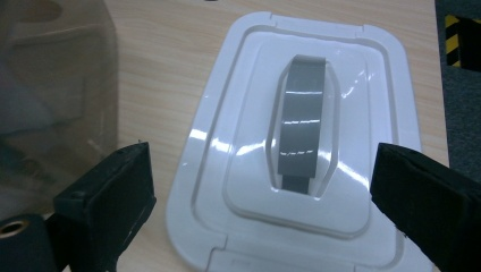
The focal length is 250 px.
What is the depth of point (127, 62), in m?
0.24
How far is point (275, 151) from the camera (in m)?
0.19
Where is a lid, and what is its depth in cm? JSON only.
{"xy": [251, 223], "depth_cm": 16.8}
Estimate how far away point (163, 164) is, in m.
0.19
